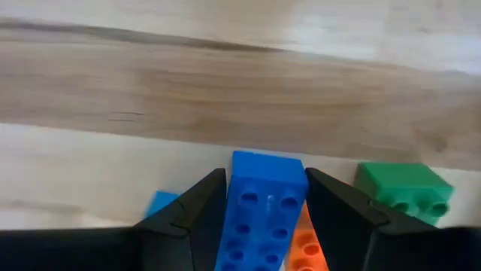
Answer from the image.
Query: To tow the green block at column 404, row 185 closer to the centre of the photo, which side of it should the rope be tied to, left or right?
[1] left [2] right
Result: 1
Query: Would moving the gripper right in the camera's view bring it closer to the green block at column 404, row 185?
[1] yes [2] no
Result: 1
